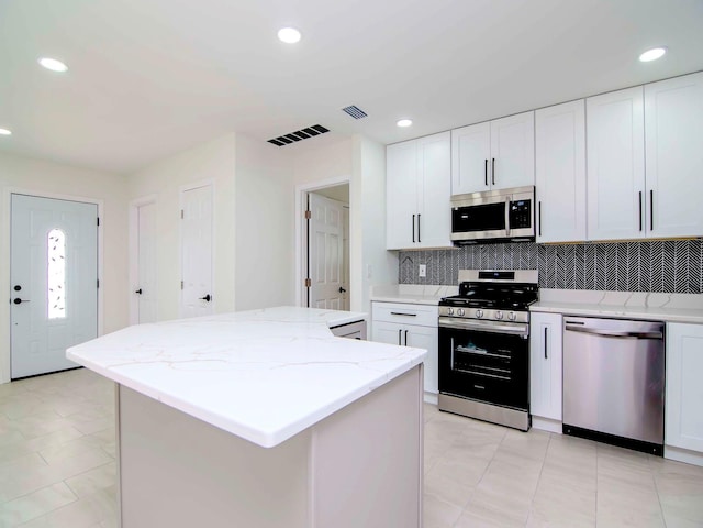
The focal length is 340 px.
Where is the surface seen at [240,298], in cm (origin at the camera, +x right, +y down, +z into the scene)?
(-111, 34, 339)

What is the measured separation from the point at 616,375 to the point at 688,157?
158cm

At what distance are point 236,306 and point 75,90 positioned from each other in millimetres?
2115

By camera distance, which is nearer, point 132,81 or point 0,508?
point 0,508

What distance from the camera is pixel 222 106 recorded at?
111 inches

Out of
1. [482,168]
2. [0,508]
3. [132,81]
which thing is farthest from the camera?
[482,168]

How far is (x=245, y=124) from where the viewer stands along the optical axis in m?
3.20

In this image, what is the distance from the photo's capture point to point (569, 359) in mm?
2496

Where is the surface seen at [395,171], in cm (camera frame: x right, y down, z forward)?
(48, -100, 369)

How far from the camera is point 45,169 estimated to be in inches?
165

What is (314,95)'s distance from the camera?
105 inches

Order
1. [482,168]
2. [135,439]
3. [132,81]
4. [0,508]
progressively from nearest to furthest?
[135,439], [0,508], [132,81], [482,168]

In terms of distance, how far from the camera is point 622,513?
5.72 ft

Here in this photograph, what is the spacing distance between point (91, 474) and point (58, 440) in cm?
70

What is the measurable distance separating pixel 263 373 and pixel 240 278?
2494 mm

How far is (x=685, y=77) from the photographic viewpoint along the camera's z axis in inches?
93.1

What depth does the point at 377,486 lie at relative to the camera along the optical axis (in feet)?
3.67

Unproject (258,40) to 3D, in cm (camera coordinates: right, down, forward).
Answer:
(-55, -131, 200)

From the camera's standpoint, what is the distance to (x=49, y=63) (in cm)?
220

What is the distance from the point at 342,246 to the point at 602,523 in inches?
143

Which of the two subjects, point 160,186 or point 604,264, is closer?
point 604,264

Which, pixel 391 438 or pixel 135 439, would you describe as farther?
pixel 135 439

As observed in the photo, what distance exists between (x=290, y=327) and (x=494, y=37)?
80.0 inches
